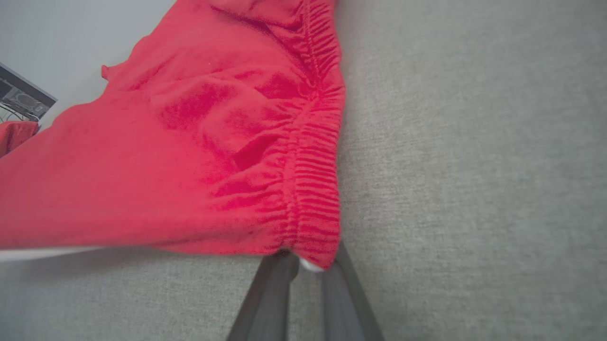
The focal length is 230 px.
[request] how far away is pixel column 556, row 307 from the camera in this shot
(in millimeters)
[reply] 64 mm
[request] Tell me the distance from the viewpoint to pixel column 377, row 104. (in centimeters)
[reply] 11.6 cm
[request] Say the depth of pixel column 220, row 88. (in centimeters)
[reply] 13.3 cm
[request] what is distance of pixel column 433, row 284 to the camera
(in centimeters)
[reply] 7.9 cm
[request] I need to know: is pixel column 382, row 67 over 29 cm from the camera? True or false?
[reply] false
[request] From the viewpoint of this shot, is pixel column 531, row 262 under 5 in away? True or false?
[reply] true
